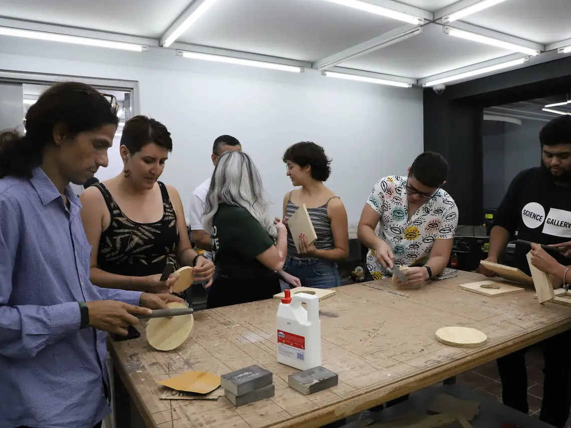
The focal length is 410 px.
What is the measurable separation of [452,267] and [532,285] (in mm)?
3236

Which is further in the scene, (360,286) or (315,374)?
(360,286)

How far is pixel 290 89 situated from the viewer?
16.7ft

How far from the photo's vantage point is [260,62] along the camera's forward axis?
4.39m

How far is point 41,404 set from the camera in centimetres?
105

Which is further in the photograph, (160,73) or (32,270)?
(160,73)

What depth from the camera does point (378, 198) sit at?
238 cm

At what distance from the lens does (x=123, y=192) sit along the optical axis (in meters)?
1.64

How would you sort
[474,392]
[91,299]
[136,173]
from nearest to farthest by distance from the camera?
[91,299] < [136,173] < [474,392]

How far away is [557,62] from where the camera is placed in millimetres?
4669

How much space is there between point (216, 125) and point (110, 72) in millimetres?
1165

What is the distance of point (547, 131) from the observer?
1.97 m

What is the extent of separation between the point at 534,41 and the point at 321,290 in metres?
3.91

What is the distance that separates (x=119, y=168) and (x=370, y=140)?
332cm

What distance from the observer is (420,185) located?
213 centimetres

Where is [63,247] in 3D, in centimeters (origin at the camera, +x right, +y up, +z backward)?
(-60, -9, -113)

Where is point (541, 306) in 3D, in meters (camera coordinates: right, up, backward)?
(1.12, -0.40, -1.77)

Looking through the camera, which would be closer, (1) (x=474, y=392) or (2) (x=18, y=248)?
(2) (x=18, y=248)

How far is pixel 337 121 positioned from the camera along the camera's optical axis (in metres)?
5.48

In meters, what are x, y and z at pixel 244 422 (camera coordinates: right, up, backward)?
(-0.09, -0.48, -0.95)

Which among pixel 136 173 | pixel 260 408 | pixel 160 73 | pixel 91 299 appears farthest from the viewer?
pixel 160 73

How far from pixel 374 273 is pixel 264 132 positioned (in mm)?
2926

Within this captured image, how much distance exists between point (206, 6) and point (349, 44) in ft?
5.60
